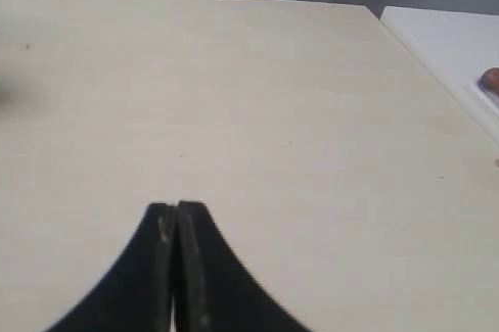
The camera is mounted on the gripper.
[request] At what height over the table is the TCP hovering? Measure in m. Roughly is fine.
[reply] around 0.17 m
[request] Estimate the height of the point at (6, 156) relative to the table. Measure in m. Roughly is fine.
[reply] around 0.00 m
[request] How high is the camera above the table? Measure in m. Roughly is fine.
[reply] around 0.26 m
